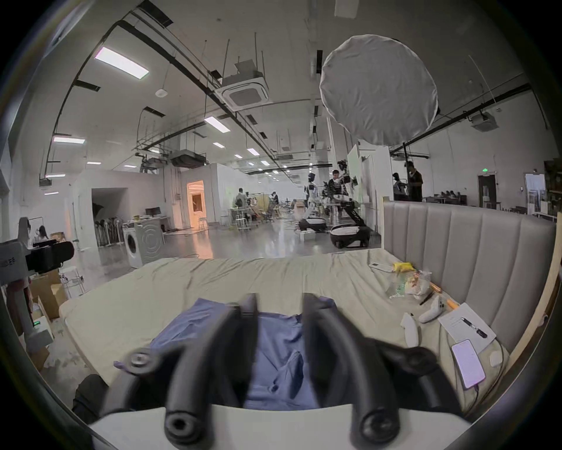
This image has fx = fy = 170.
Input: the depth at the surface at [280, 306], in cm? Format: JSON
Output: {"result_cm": 60.5}
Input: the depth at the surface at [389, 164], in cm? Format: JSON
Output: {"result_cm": 217.0}
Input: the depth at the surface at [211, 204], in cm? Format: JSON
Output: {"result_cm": 699.8}
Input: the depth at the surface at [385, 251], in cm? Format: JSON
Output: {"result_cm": 99.5}
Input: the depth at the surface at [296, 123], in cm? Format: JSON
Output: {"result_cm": 699.6}
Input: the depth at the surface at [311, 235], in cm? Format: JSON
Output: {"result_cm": 360.0}
